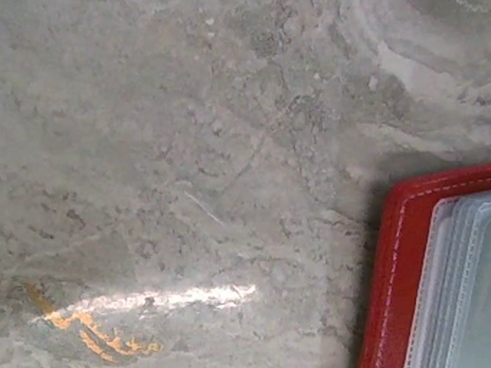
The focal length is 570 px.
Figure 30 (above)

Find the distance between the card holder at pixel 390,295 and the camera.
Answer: 5.4 in
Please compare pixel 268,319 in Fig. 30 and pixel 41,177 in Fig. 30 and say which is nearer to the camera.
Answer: pixel 41,177 in Fig. 30
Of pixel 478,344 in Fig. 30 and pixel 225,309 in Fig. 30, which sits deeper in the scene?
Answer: pixel 478,344 in Fig. 30
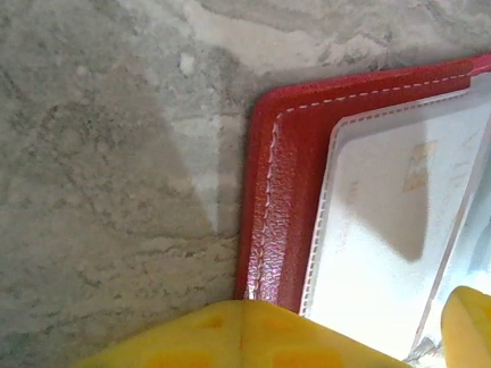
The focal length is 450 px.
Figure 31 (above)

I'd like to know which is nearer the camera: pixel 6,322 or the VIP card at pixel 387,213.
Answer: pixel 6,322
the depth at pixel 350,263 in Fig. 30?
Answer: 5.5 in
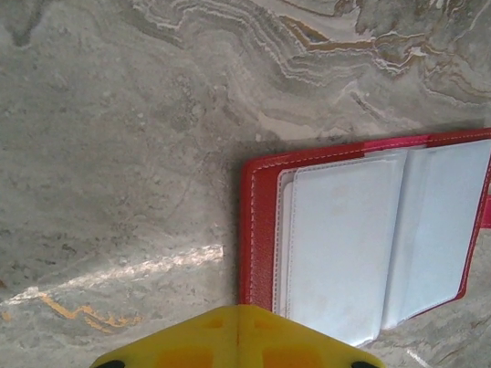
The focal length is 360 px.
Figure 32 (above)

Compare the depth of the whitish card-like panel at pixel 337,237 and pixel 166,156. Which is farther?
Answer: the whitish card-like panel at pixel 337,237
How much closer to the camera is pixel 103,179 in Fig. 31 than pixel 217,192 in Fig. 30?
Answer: 2.1 in
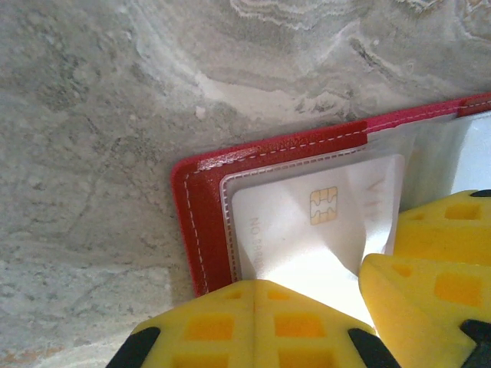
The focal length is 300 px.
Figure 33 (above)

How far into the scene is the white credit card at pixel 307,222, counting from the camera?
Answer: 3.5 in
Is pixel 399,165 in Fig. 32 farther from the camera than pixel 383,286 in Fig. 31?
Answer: yes
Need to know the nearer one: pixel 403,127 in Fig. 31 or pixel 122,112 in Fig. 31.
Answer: pixel 122,112 in Fig. 31
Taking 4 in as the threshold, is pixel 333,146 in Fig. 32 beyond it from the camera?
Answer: yes
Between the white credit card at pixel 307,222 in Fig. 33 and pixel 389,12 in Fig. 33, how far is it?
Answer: 2.4 in
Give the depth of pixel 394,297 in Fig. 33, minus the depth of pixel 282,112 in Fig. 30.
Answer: -1.4 in
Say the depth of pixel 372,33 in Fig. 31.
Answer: 3.2 in
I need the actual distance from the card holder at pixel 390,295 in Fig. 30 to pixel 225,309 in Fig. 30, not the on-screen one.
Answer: 1.6 in
